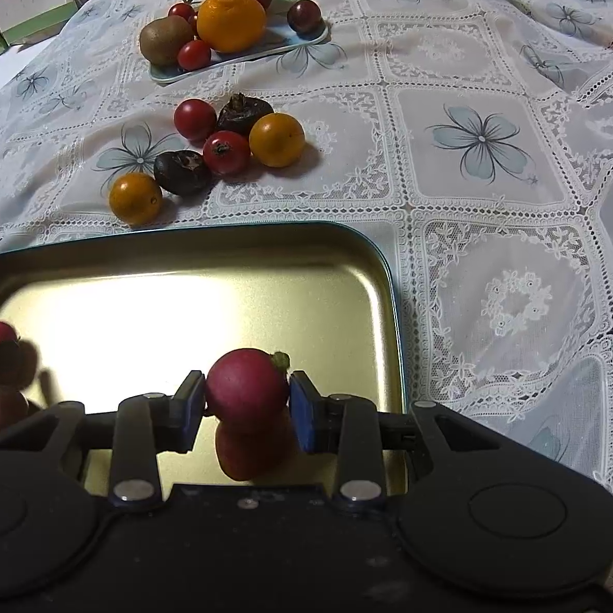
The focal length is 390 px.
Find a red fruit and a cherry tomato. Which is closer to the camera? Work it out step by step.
Red fruit: pixel (247, 390), depth ~ 12.7 cm
Cherry tomato: pixel (227, 152), depth ~ 25.1 cm
Comparison: 12.7 < 25.1
Answer: red fruit
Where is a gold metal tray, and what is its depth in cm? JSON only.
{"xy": [117, 316], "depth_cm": 24.5}
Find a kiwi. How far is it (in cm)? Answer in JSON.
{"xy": [166, 35], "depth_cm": 32.7}
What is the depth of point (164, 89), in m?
0.331
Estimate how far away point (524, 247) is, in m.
0.200
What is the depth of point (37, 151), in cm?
33.3
